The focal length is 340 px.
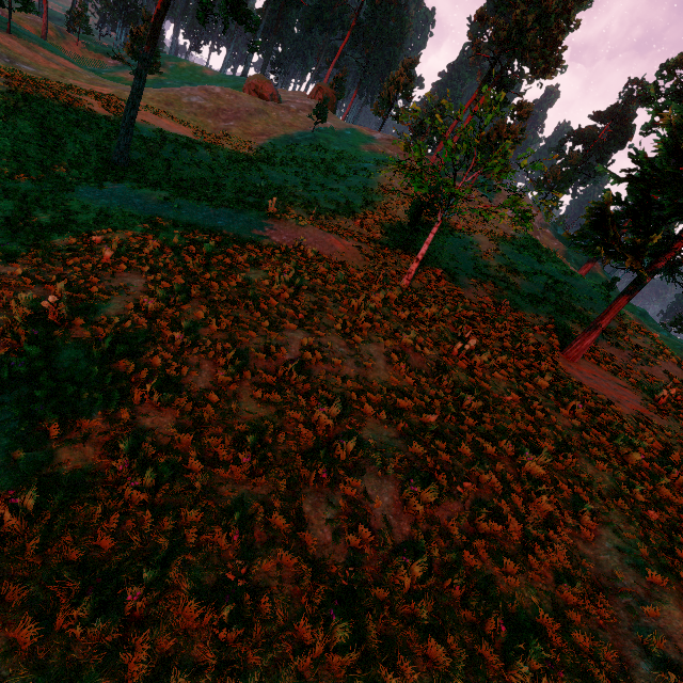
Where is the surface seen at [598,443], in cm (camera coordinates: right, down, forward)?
(662, 263, 881)

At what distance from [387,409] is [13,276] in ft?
33.9

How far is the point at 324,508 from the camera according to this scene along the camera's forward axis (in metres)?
5.47

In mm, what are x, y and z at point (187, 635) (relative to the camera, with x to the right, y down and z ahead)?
(-1797, 3427, 3980)

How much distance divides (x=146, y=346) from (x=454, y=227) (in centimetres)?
2386

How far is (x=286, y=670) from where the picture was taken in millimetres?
3914

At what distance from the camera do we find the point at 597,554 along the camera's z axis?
6289mm

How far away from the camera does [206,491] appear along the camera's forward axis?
5445 millimetres

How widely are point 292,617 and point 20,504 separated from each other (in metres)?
3.97

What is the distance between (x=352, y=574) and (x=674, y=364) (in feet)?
64.8

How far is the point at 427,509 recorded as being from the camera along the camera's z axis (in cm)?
573

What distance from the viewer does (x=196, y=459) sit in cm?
582

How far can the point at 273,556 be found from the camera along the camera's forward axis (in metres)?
4.84

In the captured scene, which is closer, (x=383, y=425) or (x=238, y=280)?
(x=383, y=425)

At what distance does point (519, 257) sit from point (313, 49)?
81827 millimetres

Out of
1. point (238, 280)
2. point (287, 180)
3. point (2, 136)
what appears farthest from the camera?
point (287, 180)

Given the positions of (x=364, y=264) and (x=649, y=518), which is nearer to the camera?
(x=649, y=518)

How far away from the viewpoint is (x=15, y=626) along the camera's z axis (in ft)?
12.1

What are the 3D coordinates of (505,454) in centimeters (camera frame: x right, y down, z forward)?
(343, 236, 716)

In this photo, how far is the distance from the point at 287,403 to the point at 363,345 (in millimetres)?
2865

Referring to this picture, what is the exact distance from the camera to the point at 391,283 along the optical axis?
15062 mm

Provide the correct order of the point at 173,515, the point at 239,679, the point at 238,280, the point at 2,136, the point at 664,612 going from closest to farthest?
the point at 239,679, the point at 173,515, the point at 664,612, the point at 238,280, the point at 2,136
